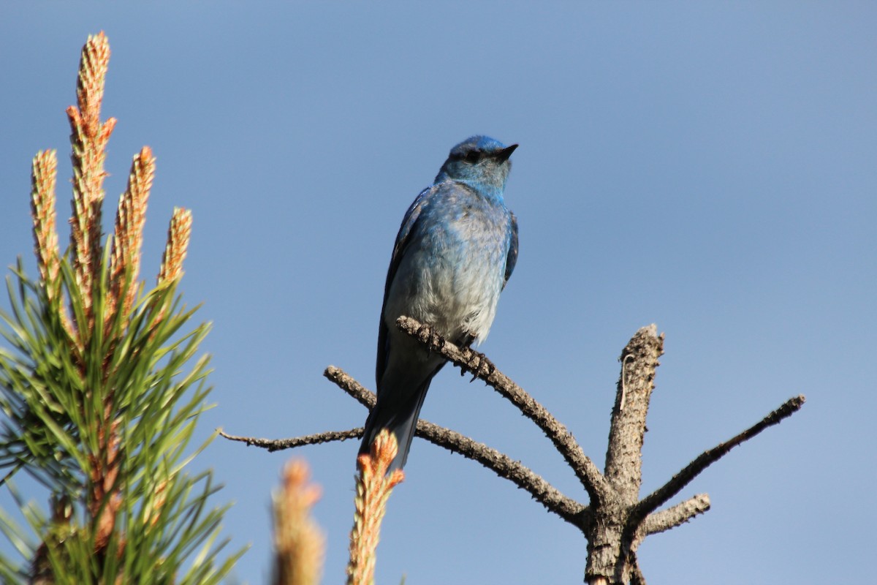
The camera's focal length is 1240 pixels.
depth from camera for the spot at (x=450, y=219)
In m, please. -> 0.646 m
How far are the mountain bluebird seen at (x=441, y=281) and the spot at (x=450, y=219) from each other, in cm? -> 3.6 cm
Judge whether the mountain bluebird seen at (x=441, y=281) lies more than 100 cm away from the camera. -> no
